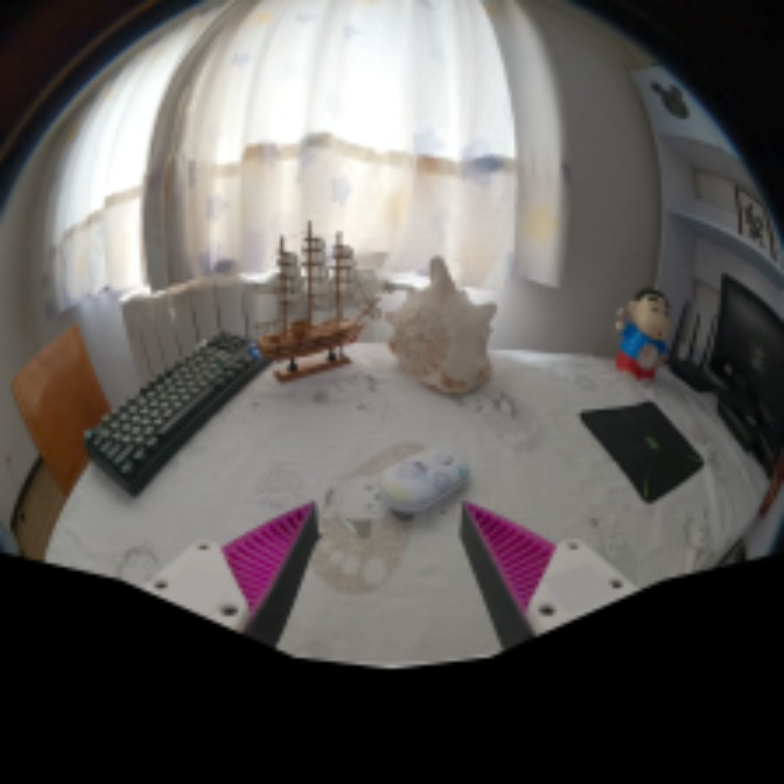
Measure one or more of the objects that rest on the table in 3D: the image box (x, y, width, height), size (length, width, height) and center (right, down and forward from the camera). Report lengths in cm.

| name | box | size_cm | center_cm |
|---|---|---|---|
| white computer mouse | [378, 448, 91, 66] | [9.0, 5.3, 2.5] | [3.0, 9.0, 29.4] |

